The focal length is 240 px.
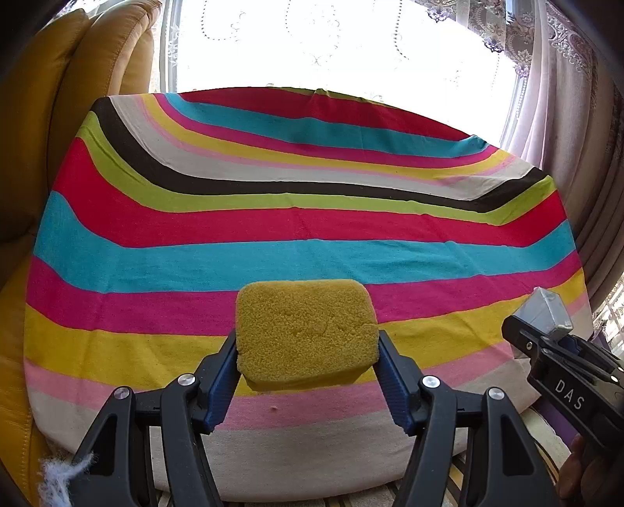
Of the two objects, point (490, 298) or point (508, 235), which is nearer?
point (490, 298)

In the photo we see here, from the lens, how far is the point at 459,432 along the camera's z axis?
116mm

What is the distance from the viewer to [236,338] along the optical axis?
9.5 cm

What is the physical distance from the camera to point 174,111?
1.093 ft

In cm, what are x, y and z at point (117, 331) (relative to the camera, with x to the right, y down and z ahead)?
(-15.1, 5.0, 14.2)

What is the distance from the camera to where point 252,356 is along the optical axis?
0.296ft

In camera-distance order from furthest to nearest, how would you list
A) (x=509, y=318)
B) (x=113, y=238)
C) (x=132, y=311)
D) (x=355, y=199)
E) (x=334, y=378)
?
1. (x=355, y=199)
2. (x=113, y=238)
3. (x=132, y=311)
4. (x=509, y=318)
5. (x=334, y=378)

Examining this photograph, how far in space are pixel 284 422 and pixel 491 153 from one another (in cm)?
73.0

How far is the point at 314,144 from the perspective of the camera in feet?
1.533

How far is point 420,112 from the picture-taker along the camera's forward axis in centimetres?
49.1

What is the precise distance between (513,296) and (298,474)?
1.001ft

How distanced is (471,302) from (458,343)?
0.062 meters

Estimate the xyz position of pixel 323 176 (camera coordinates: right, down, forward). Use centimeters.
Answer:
(2.5, -15.4, 37.9)

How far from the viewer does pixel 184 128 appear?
1.130 feet

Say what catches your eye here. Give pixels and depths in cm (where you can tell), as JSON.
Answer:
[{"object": "yellow sponge", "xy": [306, 331], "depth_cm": 9.9}, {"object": "mustard leather sofa", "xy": [78, 97]}]

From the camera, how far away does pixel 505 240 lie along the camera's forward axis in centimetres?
32.7

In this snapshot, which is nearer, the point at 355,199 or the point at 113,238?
the point at 113,238

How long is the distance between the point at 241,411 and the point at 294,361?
0.222 ft
